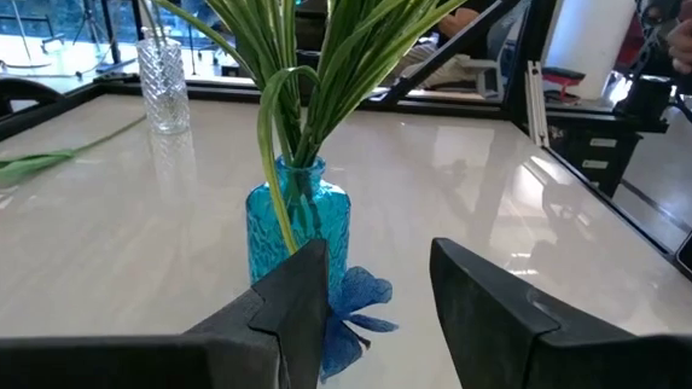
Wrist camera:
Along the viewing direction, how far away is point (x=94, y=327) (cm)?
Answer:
It's roughly 25.0 cm from the lens.
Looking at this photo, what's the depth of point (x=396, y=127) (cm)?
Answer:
That's 64.6 cm.
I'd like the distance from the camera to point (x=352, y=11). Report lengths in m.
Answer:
The depth is 0.166 m.
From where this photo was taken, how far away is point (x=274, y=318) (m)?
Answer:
0.064 m.
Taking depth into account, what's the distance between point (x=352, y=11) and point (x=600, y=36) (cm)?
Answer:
About 410.7 cm, straight-line.
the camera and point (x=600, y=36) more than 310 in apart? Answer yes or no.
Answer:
no
